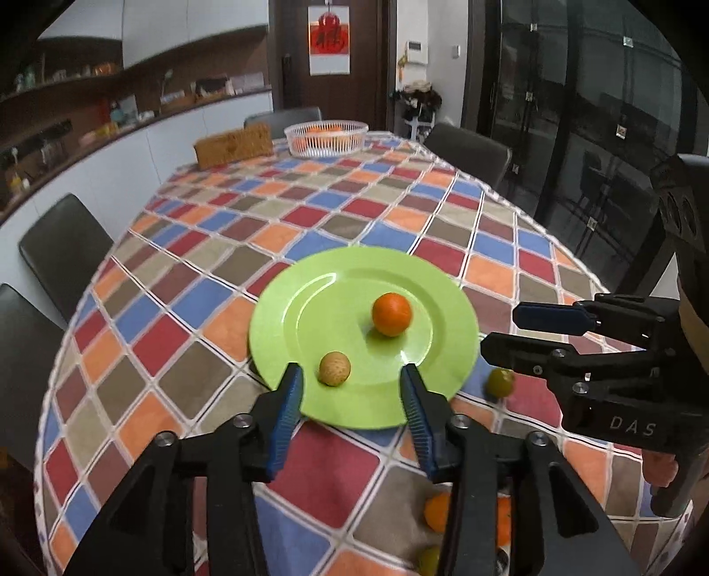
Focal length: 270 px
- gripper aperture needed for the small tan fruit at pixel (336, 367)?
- 25 mm
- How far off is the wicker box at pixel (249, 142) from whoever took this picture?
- 705 mm
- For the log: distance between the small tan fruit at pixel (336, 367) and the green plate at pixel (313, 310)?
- 85 mm
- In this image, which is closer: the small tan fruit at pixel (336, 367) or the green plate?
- the small tan fruit
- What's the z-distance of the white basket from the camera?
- 679 mm
